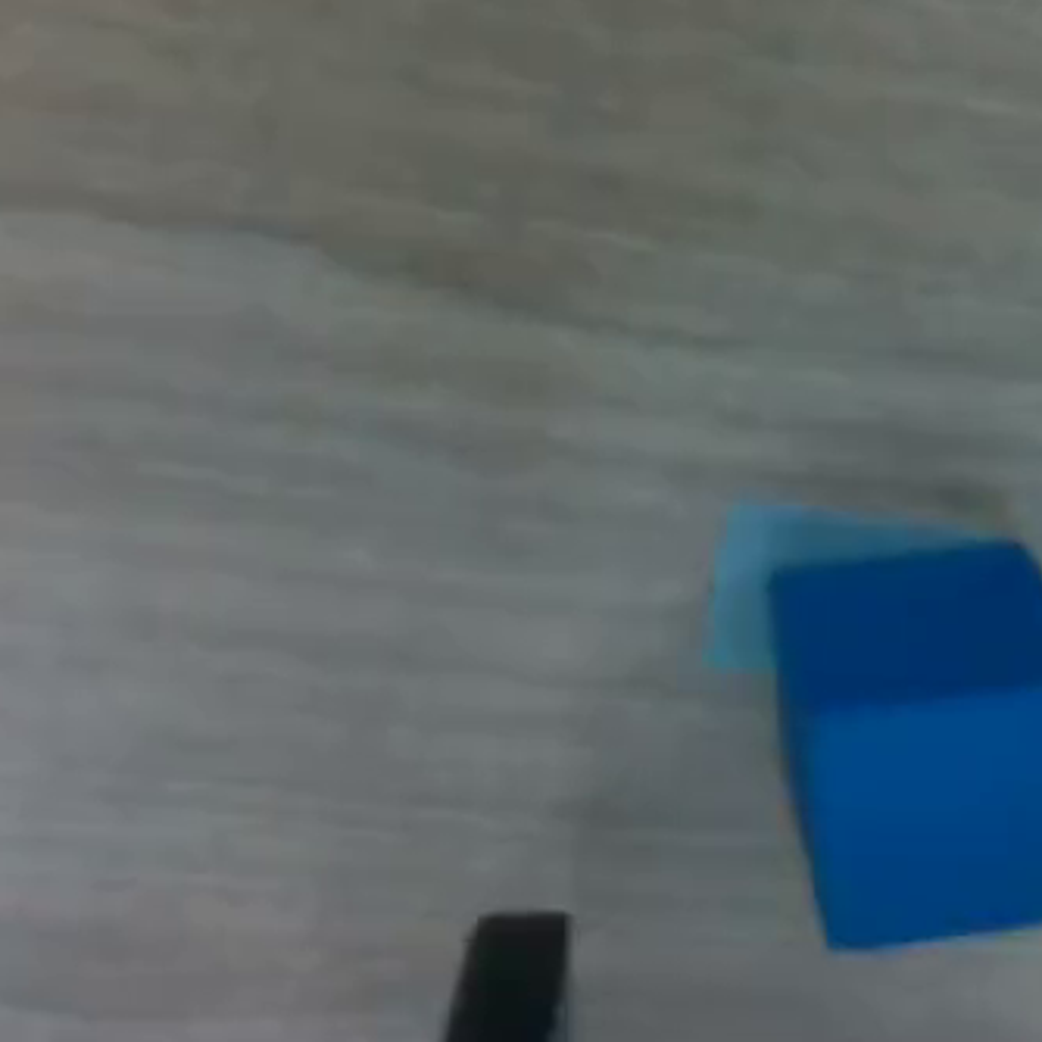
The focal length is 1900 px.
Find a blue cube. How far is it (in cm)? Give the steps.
Position in the image: (937, 747)
Edges: (917, 537), (970, 932)
Apparent size = √((970 - 917)² + (932 - 537)²) = 399 px
True size ≈ 3.7 cm
Distance = focal length · true size / apparent size = 1900 · 3.7 / 399 = 17.6 cm
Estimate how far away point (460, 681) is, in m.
0.186
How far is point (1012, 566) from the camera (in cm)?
18.2
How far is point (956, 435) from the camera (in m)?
0.182
